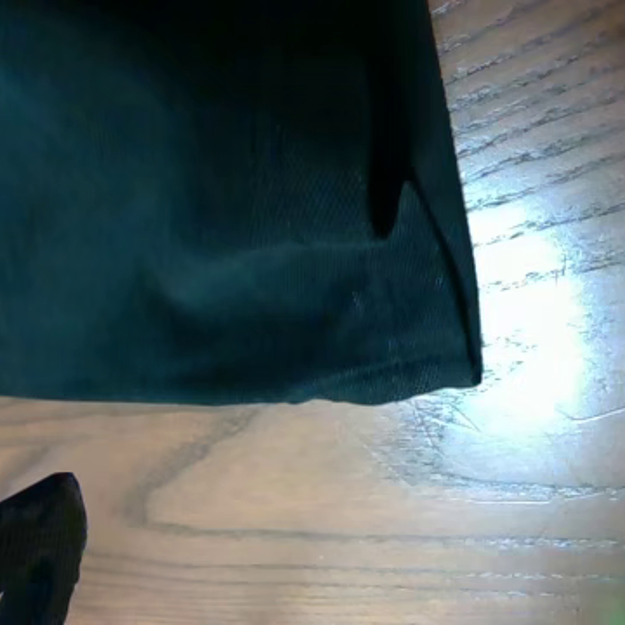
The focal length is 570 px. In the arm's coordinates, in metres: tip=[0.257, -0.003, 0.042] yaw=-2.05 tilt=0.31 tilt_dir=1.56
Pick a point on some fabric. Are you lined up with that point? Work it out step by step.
Fabric: pixel (134, 200)
Spot straight below the gripper: (416, 336)
Offset right in the image ≈ -0.075 m
Offset up in the image ≈ 0.027 m
Image right, in the arm's axes = (cos(yaw), sin(yaw)) = (cos(-2.05), sin(-2.05)) = (-0.461, -0.887)
Image up, in the arm's axes = (-sin(yaw), cos(yaw)) = (0.887, -0.461)
Move = offset right × image right + offset up × image up = -0.075 × (-0.461, -0.887) + 0.027 × (0.887, -0.461) = (0.059, 0.054) m
Target = tip + move = (0.257, -0.003) + (0.059, 0.054) = (0.316, 0.051) m
Length of the move = √(0.059² + 0.054²) = 0.080 m
Lined up (within 0.02 m)? 0.080 ≥ 0.02, so no
